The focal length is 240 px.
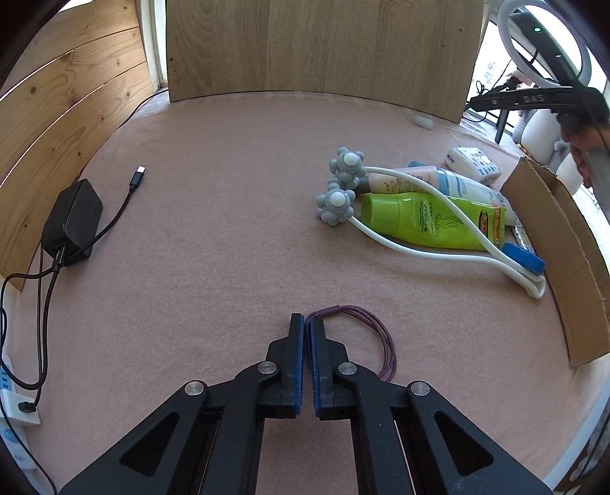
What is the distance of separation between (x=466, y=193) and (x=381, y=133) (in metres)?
0.147

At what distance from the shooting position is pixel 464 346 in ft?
0.442

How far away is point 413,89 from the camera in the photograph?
0.331m

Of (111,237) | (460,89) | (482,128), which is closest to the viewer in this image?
(111,237)

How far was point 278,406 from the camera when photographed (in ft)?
0.215

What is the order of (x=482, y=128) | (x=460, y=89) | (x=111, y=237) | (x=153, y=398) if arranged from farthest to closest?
(x=482, y=128)
(x=460, y=89)
(x=111, y=237)
(x=153, y=398)

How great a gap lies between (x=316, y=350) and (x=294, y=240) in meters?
0.092

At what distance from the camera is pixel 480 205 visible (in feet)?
0.580

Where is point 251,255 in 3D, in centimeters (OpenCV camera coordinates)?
(-3.8, -0.2, 16.1)

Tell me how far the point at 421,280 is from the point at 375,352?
0.066 m

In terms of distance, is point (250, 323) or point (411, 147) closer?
point (250, 323)

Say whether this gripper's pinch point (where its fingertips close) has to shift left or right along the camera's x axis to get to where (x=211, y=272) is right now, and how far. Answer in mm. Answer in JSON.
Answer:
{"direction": "left", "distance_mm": 63}

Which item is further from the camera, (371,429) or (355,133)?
(355,133)

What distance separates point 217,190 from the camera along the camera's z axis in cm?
19.2

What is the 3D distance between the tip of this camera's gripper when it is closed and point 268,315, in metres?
0.025

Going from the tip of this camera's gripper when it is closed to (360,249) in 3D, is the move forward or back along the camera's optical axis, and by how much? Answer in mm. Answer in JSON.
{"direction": "forward", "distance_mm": 40}

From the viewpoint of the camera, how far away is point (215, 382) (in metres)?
0.115

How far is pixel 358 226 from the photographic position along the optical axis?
0.159 meters

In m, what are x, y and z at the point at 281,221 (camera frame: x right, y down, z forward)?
(-0.019, -0.028, 0.178)

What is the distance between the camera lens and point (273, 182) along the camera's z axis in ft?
0.660

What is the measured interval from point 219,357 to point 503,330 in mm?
219

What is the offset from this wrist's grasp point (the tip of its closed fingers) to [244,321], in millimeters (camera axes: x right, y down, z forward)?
(-37, 3, 6)

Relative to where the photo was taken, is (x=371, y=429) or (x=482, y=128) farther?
(x=482, y=128)

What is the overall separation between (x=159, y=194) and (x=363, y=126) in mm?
266

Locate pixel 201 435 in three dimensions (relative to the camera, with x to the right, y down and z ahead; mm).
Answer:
(-32, 55, 52)

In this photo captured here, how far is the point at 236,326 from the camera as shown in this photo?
134 mm

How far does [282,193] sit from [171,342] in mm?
145
